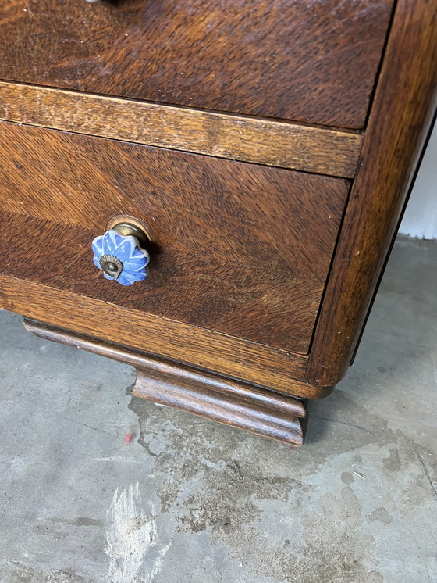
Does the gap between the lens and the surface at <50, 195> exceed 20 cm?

Yes

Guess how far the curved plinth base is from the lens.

About 50.3 cm

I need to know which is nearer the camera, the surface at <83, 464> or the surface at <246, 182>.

The surface at <246, 182>

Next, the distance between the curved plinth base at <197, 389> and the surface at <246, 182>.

About 19.9 cm

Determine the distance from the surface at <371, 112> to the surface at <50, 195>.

About 20.5 cm

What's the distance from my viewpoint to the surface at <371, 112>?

About 32.6 cm

